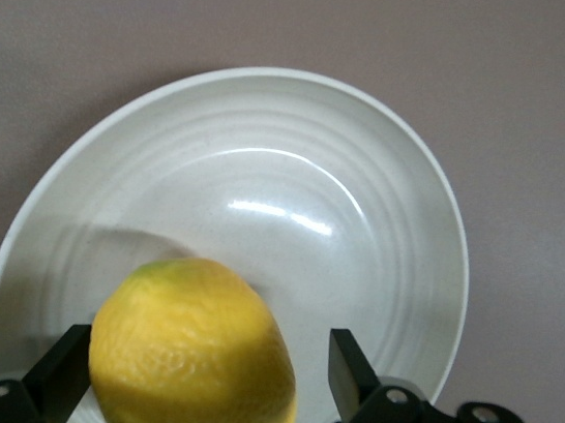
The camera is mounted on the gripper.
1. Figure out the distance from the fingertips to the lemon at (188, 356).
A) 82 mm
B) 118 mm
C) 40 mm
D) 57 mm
D
